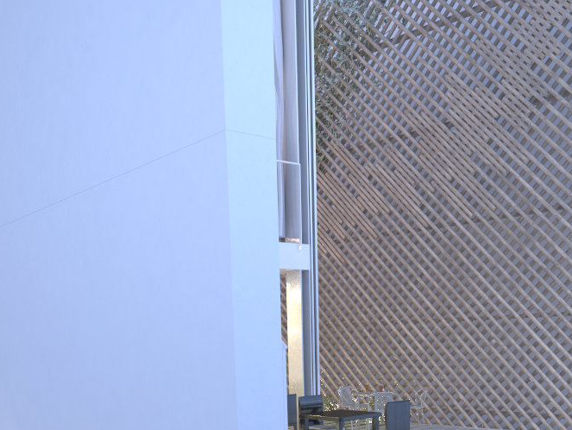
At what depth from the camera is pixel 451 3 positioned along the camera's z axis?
6.62 m

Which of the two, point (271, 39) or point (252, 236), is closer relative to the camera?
point (252, 236)

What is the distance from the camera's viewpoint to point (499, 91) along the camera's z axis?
7.55m

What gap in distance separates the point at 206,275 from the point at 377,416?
218cm

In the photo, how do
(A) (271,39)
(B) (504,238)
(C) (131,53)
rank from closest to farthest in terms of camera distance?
(A) (271,39) → (C) (131,53) → (B) (504,238)

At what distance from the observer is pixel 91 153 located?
3.01 metres

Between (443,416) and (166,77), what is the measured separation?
4382 mm

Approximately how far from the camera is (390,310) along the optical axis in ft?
21.5

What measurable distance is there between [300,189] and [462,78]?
2133mm

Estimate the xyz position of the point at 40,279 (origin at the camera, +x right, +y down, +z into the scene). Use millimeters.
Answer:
(-1152, 287, 3425)

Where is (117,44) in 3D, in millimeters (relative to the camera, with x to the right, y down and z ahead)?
(-593, -556, 2860)

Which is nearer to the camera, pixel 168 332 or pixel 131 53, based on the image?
pixel 168 332

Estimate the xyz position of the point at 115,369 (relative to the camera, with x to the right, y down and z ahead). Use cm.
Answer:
(-69, 59, 283)

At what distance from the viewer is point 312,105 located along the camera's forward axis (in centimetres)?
520

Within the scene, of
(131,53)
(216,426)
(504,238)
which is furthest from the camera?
(504,238)

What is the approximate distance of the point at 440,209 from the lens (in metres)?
6.42

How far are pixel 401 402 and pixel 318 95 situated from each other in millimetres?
4101

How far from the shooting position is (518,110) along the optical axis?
6003 millimetres

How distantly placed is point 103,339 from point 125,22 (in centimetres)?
112

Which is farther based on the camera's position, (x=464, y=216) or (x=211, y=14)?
(x=464, y=216)

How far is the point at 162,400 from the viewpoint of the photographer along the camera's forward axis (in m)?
2.53

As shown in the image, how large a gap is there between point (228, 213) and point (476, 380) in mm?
4269

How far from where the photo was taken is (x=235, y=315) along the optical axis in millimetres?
2237
